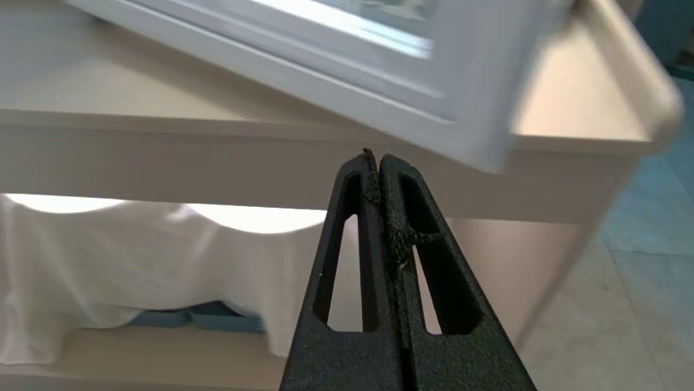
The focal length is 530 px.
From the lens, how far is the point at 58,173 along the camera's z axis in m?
0.42

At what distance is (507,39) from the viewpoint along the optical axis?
0.26m

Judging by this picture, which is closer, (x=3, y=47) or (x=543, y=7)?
(x=543, y=7)

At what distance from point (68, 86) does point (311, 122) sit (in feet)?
0.61

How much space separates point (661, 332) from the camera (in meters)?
1.29

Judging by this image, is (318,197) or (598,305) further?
(598,305)

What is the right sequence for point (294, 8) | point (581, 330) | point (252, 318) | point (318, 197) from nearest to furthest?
point (294, 8) < point (318, 197) < point (252, 318) < point (581, 330)

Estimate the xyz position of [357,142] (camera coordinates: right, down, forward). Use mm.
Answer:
(7, -39, 391)

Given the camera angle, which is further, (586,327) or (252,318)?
(586,327)

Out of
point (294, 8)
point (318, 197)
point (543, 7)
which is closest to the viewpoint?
point (543, 7)

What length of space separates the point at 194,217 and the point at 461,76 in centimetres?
43.4

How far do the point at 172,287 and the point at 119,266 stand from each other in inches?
2.92

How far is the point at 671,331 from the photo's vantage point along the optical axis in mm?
1294

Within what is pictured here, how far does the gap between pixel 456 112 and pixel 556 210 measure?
0.20 m

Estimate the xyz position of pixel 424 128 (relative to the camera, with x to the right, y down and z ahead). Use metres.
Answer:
(0.046, -0.040, 0.318)

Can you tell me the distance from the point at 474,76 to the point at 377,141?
11.5 cm

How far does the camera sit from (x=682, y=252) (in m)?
1.44

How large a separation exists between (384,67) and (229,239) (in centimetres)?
38.3

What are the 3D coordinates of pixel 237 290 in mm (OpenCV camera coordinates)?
(-149, 128, 716)

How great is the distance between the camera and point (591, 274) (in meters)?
1.37

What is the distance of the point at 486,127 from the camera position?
30.0 centimetres

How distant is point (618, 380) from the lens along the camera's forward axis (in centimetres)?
121.3

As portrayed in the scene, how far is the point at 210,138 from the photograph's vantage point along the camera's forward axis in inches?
15.35
